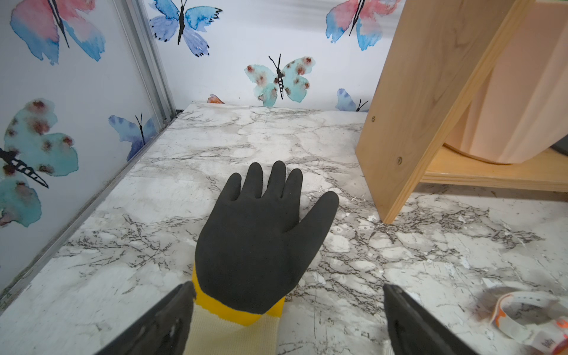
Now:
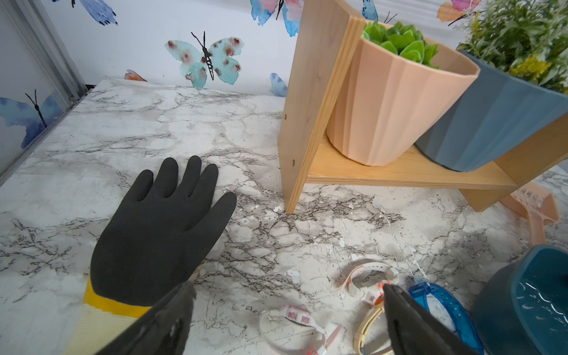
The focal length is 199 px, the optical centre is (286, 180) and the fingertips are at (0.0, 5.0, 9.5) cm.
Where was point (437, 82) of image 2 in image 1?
out of view
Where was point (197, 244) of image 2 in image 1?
[304, 246]
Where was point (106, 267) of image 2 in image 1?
[211, 264]
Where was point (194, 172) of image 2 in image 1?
[280, 176]
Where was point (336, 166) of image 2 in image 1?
[455, 163]
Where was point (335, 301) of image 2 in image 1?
[482, 342]
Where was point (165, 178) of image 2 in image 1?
[254, 181]
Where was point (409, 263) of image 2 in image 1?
out of view
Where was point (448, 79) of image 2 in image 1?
out of view
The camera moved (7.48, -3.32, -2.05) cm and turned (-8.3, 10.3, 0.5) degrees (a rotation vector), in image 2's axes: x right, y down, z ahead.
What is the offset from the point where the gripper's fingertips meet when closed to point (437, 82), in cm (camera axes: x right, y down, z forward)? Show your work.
Match in image 1: out of view, so can't triangulate
Depth ≈ 16.8 cm
Right of the camera ≈ 12.7 cm
Down from the camera ≈ -7.8 cm
Offset = (right, down, depth) − fingertips = (12.7, -7.8, 16.8) − (0.0, 5.0, 9.5) = (12.7, -12.8, 7.3) cm
Is that point where the fingertips would close? no
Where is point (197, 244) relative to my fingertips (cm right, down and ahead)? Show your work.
Match in image 1: (304, 246)
Lens distortion: small
Without the rotation = (304, 246) rotated by (8.3, -10.3, -0.5) degrees = (268, 215)
Parallax in x = 268 − 197 = 71 px
Pixels from centre = 268 − 286 = -18 px
Depth = (focal length × move right − pixels from centre × move ahead) / parallax = (199 × 7.48 − (-18) × (-2.05)) / 71 = (1488.52 − 36.9) / 71 = 1451.62 / 71 = 20.4 cm
Right of the camera ≈ -9.1 cm
Down from the camera ≈ 6.1 cm
Offset = (right, down, depth) − fingertips = (-9.1, 6.1, 20.4) − (0.0, 5.0, 9.5) = (-9.1, 1.1, 10.9) cm
Is that point where the fingertips would close? no
